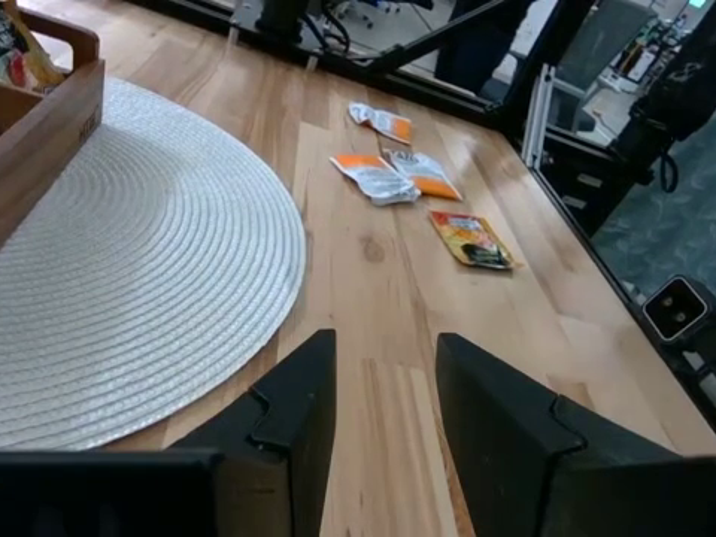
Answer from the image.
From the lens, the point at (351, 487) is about 213mm away.
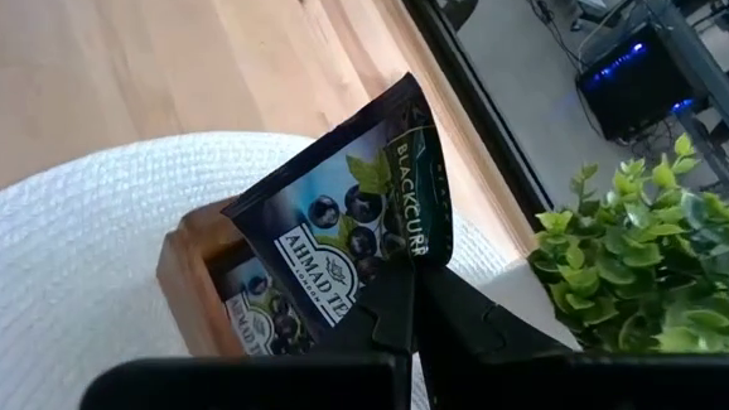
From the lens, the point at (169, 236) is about 149mm away.
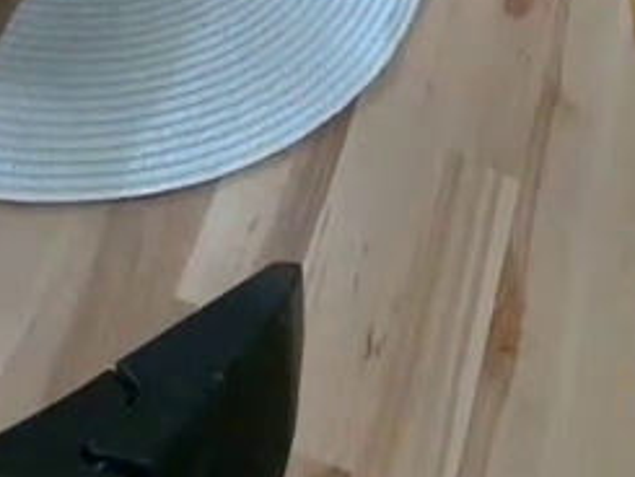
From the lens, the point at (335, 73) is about 390mm away.
